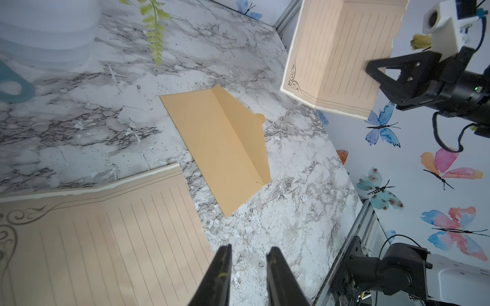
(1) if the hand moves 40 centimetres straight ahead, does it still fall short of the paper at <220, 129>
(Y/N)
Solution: N
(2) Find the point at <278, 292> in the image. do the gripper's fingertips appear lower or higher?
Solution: higher
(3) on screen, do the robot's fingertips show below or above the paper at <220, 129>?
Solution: below
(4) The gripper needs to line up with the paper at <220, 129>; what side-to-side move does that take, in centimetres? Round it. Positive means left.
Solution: 5
